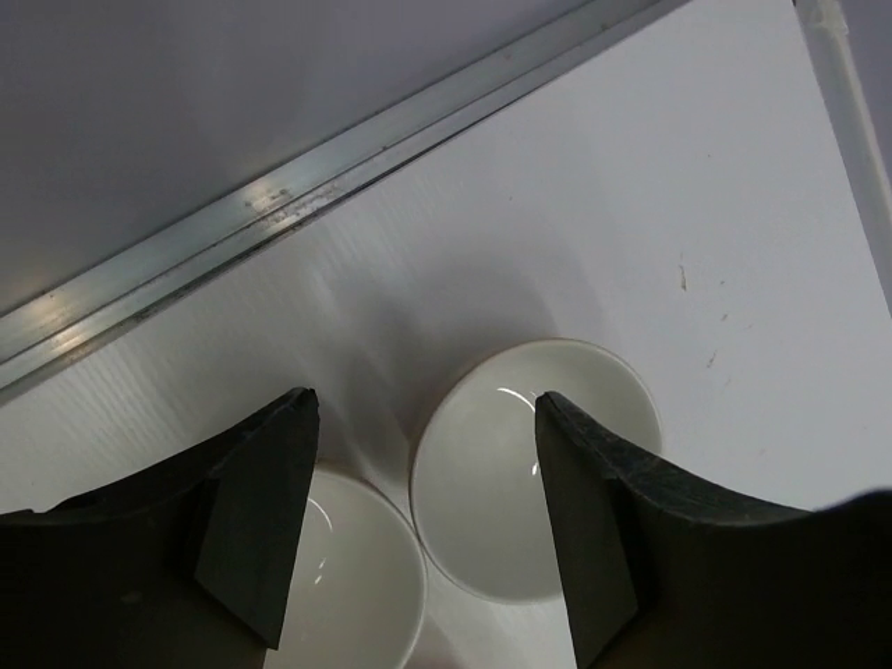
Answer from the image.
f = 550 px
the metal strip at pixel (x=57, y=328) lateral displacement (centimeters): left: 15.6
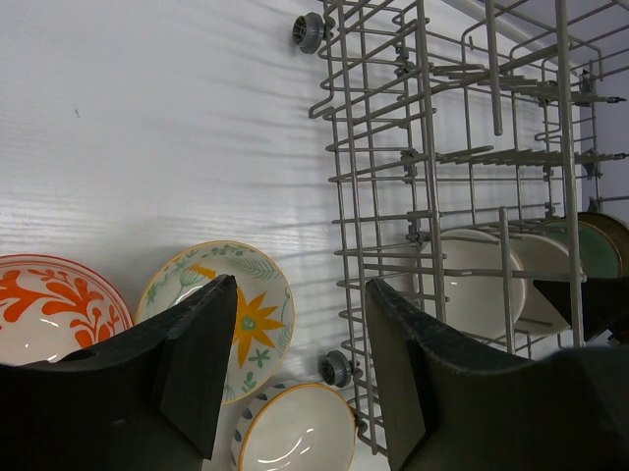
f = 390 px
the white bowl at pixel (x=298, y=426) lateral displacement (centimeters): left: 1.2
